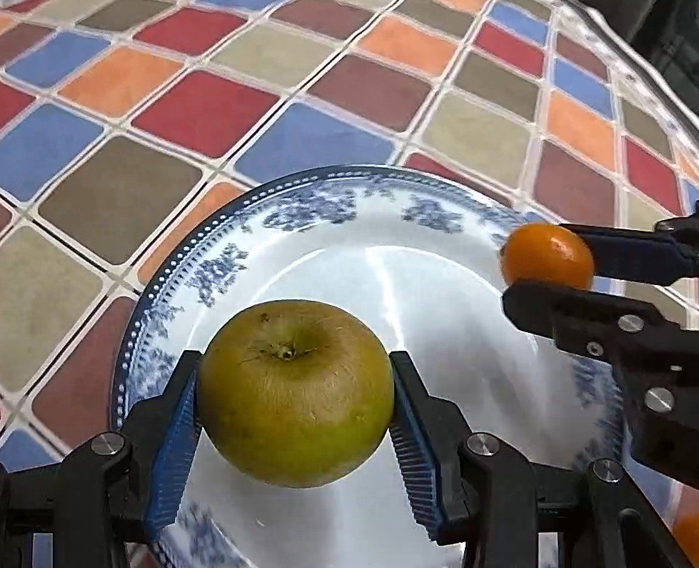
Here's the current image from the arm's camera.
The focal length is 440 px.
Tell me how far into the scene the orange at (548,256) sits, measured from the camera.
14.0 centimeters
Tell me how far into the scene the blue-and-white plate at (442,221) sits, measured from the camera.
20.8 centimeters
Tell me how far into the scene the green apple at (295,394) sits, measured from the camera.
8.9 centimeters
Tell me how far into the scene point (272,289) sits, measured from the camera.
18.1 centimeters
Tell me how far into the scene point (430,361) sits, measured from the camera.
18.1 centimeters
